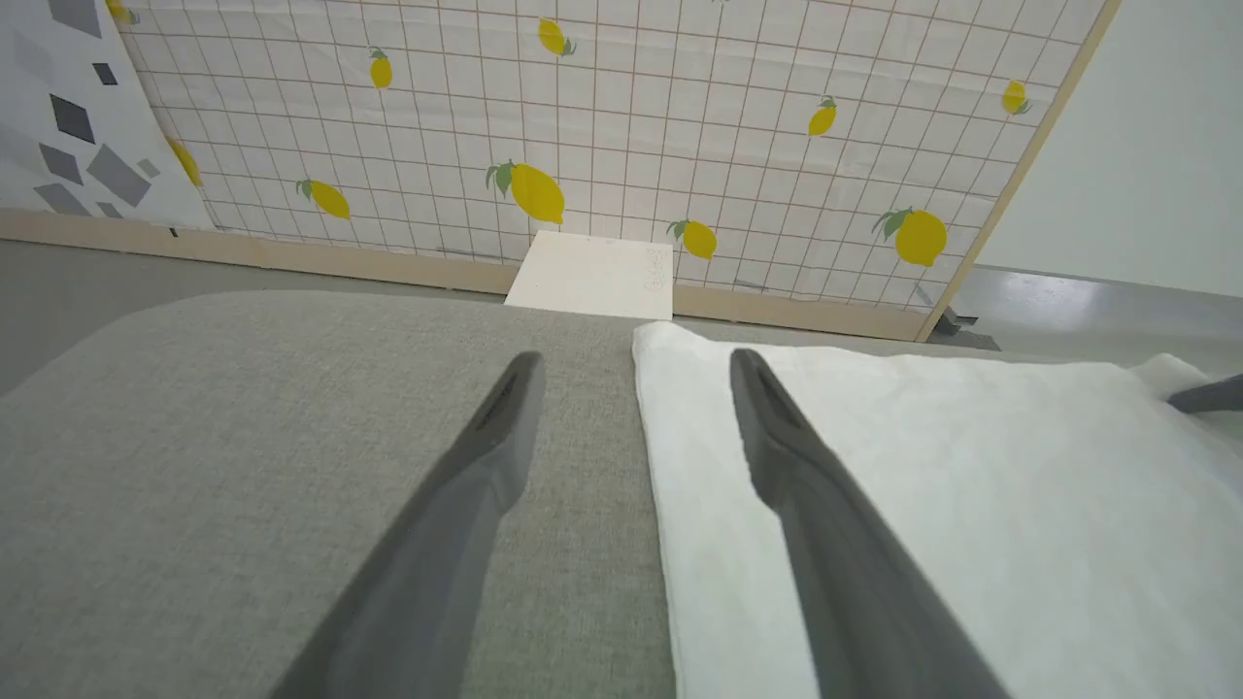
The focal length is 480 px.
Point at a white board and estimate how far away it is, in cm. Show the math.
Position in the image: (593, 278)
Edge pixels: (521, 267), (673, 284)
Size in the image = √((673 - 521)² + (284 - 267)²) = 153 px
True size ≈ 22.2 cm
Distance from the camera = focal length · true size / size in the image = 480 · 22.2 / 153 = 69.6 cm
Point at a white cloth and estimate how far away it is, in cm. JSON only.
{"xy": [923, 504], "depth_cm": 18.6}
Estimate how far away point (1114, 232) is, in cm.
86.7
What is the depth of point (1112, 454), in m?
0.213
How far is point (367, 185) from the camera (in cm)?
74.9
